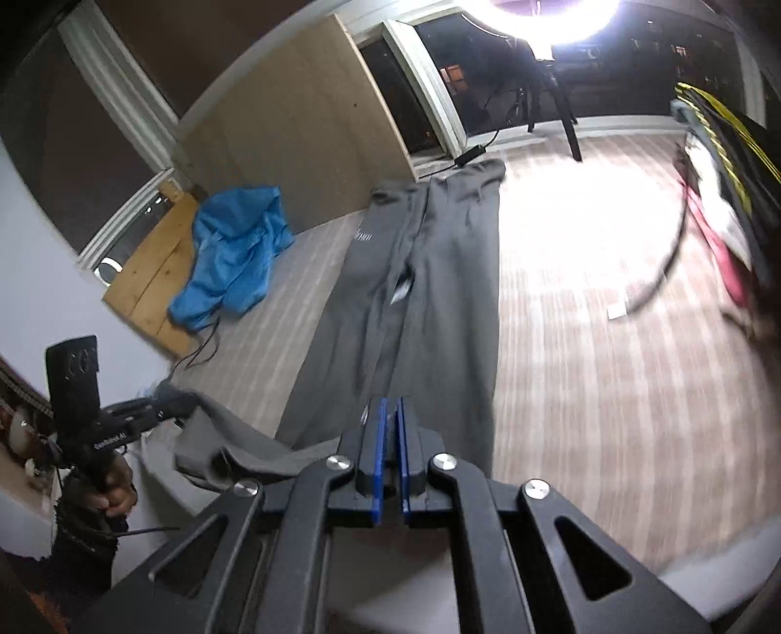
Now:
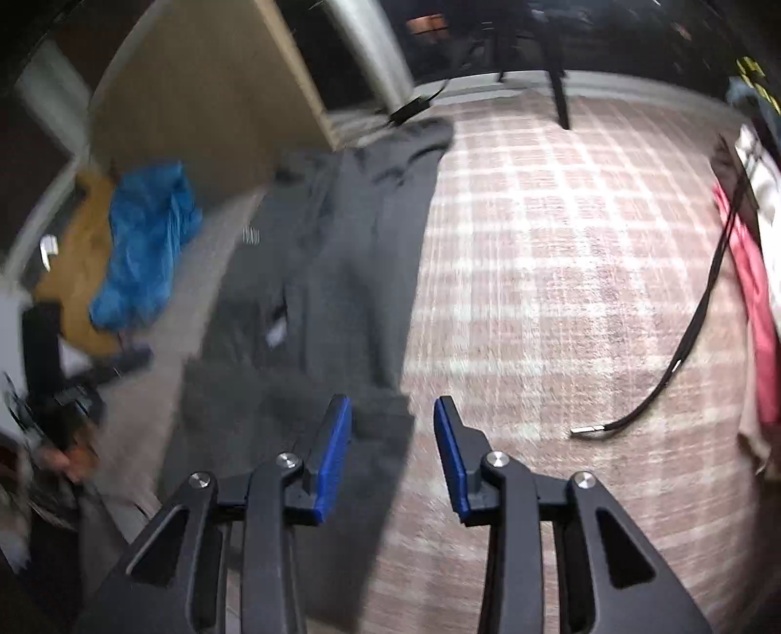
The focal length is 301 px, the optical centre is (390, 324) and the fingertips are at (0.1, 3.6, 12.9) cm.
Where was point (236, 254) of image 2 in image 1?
[351, 247]
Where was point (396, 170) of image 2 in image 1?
[474, 193]
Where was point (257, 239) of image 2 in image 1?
[369, 237]
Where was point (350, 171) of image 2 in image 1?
[438, 193]
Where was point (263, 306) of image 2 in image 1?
[389, 275]
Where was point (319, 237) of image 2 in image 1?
[427, 232]
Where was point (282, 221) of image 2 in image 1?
[389, 226]
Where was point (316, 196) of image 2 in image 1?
[416, 209]
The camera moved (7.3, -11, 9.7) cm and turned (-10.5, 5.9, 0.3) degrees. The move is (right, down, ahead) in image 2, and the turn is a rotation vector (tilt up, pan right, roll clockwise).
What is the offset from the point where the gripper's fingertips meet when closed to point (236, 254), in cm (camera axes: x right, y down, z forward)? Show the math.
Same point in image 1: (351, 247)
Lens distortion: too large to triangulate
Estimated depth: about 29.7 cm
Right of the camera: about -17.0 cm
Down from the camera: about -7.9 cm
Offset = (right, down, depth) - fingertips = (-17.0, -7.9, 29.7) - (0.1, 3.6, 12.9) = (-17.1, -11.5, 16.8) cm
Between the fingers? no
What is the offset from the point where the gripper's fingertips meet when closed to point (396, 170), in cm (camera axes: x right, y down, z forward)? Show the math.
Same point in image 1: (474, 193)
Lens distortion: too large to triangulate
Estimated depth: about 27.6 cm
Right of the camera: about 0.6 cm
Down from the camera: about -15.6 cm
Offset = (right, down, depth) - fingertips = (0.6, -15.6, 27.6) - (0.1, 3.6, 12.9) = (0.5, -19.2, 14.7) cm
Between the fingers? no
